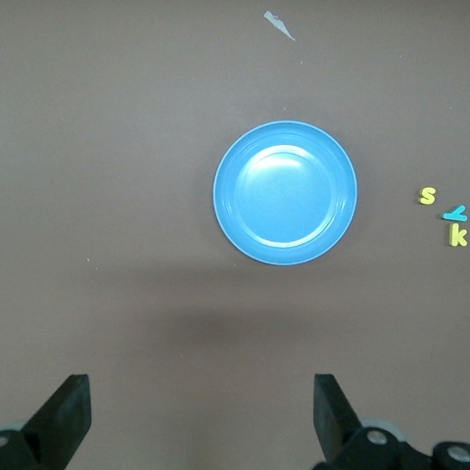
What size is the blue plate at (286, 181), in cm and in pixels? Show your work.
Physical size ≈ 19.6 cm
Edge pixels: (285, 121), (285, 264)
Size in pixels = 264 − 121 = 143 px
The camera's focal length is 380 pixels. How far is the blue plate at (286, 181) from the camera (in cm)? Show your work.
Depth = focal length × physical size ÷ size in pixels = 380 × 19.6 ÷ 143 = 52.1 cm
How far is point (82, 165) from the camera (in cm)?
54.2
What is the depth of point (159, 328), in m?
0.57
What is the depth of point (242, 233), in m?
0.54
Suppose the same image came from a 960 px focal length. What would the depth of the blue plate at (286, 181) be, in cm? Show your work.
Depth = focal length × physical size ÷ size in pixels = 960 × 19.6 ÷ 143 = 131.6 cm
